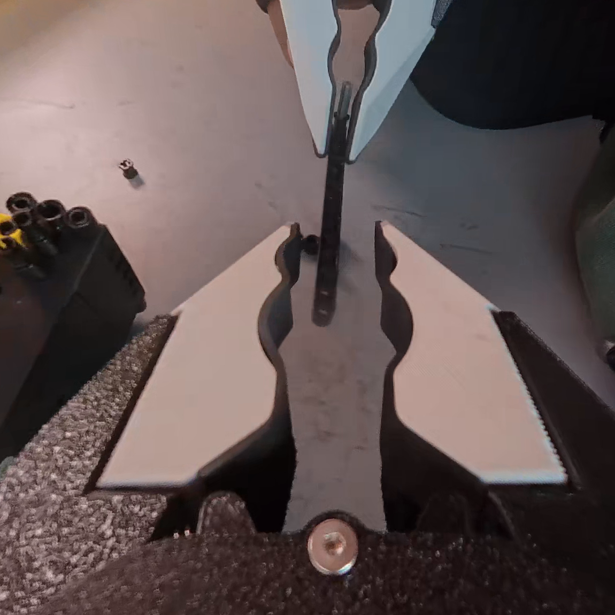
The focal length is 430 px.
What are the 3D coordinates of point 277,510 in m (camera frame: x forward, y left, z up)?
(0.170, 0.010, -0.074)

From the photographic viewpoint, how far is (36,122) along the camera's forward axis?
25.1 cm

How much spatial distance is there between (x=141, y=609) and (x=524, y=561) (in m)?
0.043

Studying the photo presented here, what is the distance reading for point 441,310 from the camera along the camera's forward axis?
9.4 centimetres

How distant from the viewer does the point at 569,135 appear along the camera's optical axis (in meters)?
0.252

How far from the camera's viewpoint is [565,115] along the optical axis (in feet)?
0.831

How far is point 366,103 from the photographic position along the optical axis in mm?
174

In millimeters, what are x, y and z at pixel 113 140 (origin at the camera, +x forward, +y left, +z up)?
(246, 108, 96)

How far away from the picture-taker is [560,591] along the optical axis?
0.160ft

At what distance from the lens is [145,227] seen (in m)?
0.222

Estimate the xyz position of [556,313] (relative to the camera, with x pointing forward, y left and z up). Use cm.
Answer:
(20.3, -12.4, -0.2)

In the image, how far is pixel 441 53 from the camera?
0.831 feet

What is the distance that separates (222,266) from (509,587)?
0.184 metres

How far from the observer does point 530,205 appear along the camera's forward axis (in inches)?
9.02
